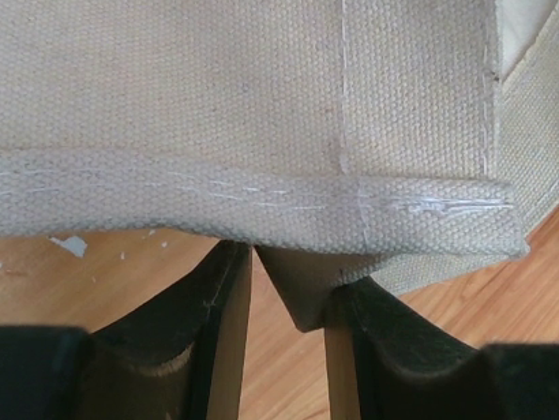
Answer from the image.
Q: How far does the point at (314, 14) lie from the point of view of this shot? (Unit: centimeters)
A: Around 9.3 centimeters
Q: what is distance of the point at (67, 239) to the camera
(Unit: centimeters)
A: Around 22.0 centimeters
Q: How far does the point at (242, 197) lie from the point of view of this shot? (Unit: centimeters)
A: Around 9.2 centimeters
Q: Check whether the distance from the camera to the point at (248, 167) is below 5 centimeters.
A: Nope
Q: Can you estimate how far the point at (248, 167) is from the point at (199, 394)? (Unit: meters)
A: Around 0.040 meters
